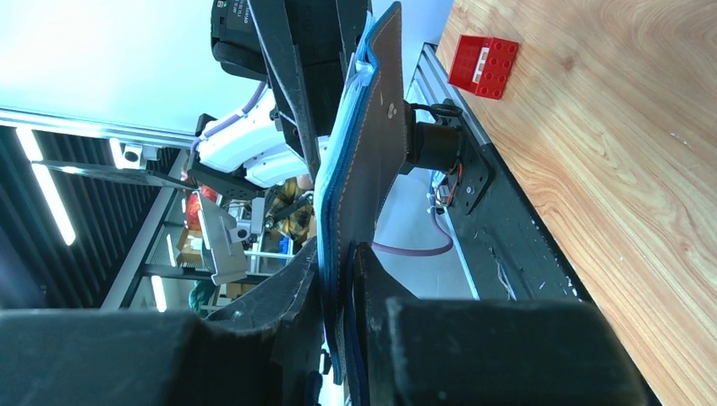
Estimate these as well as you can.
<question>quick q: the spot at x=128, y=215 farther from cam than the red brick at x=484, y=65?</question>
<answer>Yes.</answer>
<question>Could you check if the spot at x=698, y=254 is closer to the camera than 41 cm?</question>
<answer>Yes.</answer>
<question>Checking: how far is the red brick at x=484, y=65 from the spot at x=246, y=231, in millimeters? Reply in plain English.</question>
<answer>The real-world distance between the red brick at x=484, y=65 and the spot at x=246, y=231 is approximately 718 mm.</answer>
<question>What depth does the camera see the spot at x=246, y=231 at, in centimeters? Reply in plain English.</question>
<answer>The spot at x=246, y=231 lies at roughly 94.1 cm from the camera.</answer>
